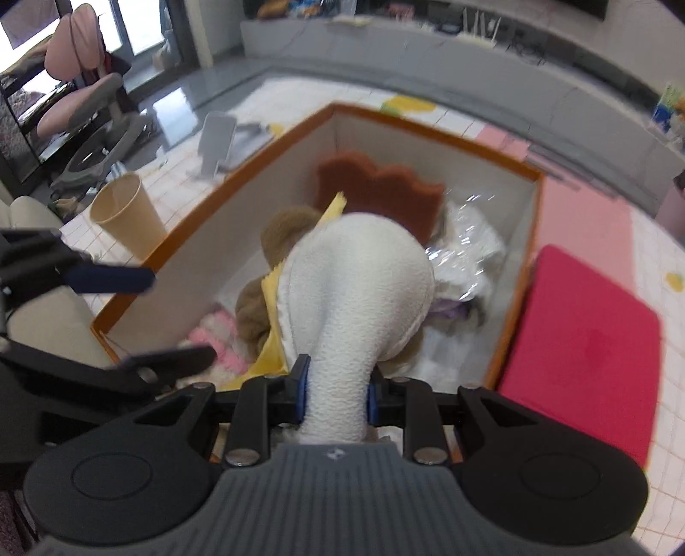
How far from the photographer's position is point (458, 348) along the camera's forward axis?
238mm

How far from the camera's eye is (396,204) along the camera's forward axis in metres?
0.266

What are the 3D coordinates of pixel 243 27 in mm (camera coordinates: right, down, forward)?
(-675, -1863, 1649)

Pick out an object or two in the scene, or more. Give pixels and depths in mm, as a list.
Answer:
- orange-rimmed box [432, 128]: 247 mm

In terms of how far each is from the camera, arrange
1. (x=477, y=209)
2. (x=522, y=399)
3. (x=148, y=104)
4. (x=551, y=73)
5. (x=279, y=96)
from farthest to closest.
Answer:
1. (x=148, y=104)
2. (x=551, y=73)
3. (x=279, y=96)
4. (x=477, y=209)
5. (x=522, y=399)

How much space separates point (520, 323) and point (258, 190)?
0.707ft

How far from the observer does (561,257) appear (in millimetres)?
167

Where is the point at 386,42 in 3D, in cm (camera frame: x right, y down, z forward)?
(26.0, -130.1, 132.4)

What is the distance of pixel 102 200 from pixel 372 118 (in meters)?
0.305

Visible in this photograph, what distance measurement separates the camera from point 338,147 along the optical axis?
31.8 cm

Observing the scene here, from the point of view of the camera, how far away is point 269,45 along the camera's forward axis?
66.78 inches

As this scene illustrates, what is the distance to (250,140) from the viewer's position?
0.416m

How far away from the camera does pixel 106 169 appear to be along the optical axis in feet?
3.510

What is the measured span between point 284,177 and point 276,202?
2.4cm

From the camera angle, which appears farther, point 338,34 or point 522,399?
point 338,34

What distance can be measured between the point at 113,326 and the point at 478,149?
1.024ft

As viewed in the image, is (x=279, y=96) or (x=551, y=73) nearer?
(x=279, y=96)

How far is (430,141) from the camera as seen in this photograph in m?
0.257
